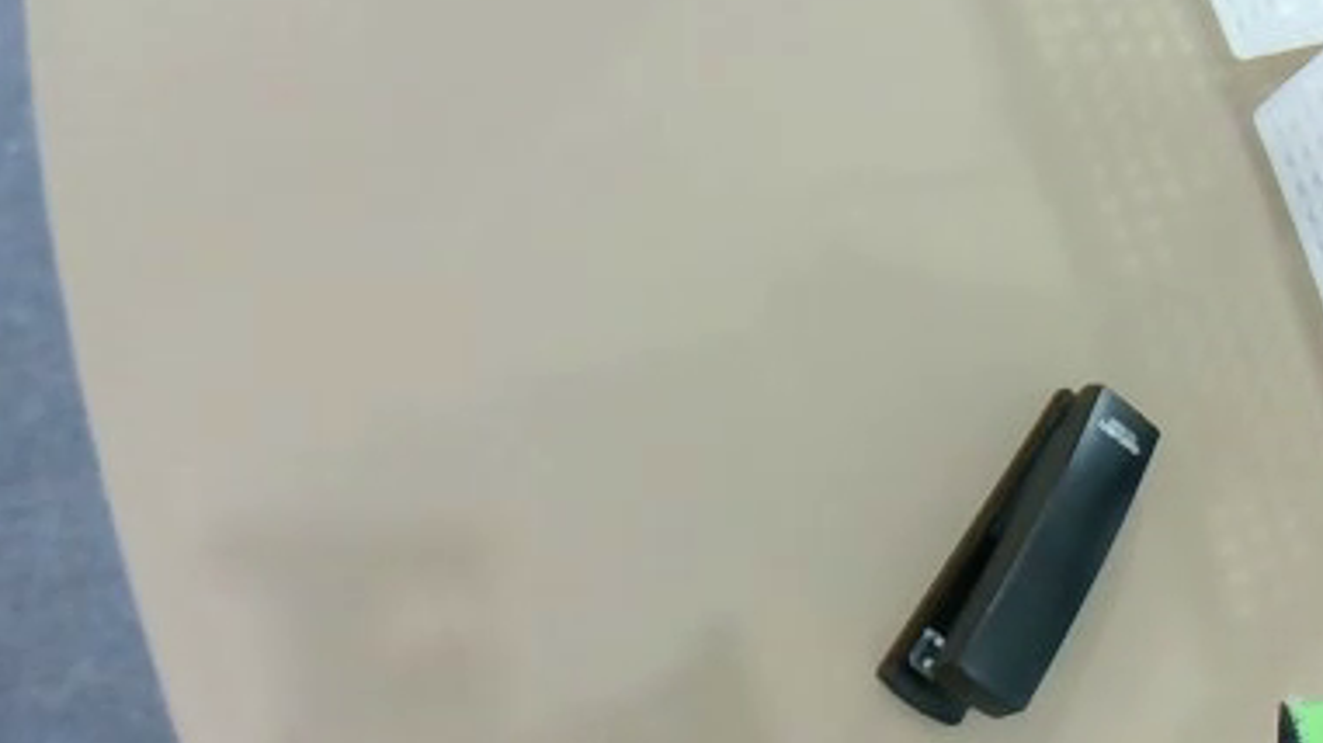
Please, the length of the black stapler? 120 mm.
